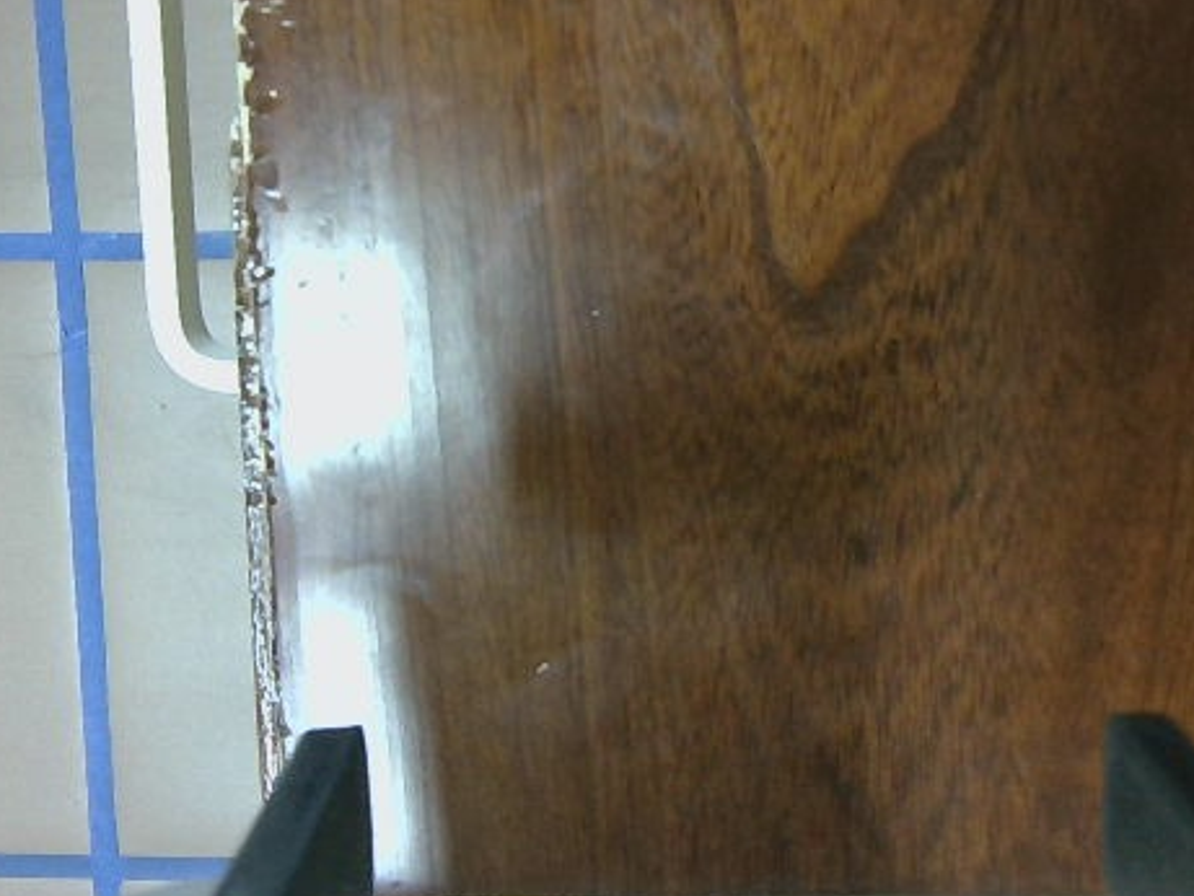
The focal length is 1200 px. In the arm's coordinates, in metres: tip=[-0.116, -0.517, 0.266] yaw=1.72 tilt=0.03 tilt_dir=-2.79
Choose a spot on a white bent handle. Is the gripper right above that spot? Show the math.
White bent handle: pixel (180, 335)
Going straight down, the gripper lands at: (705, 594)
Gap right in the image ≈ -0.115 m
Gap up in the image ≈ 0.046 m
Image right, in the arm's axes = (cos(yaw), sin(yaw)) = (cos(1.72), sin(1.72)) = (-0.149, 0.989)
Image up, in the arm's axes = (-sin(yaw), cos(yaw)) = (-0.989, -0.149)
Move = gap right * image right + gap up * image up = -0.115 * (-0.149, 0.989) + 0.046 * (-0.989, -0.149) = (-0.028, -0.121) m
Target = tip + move = (-0.116, -0.517) + (-0.028, -0.121) = (-0.144, -0.638) m
Distance to move = sqrt((-0.028)^2 + (-0.121)^2) = 0.124 m
Lined up (within 0.02 m)? 0.124 >= 0.02, so no
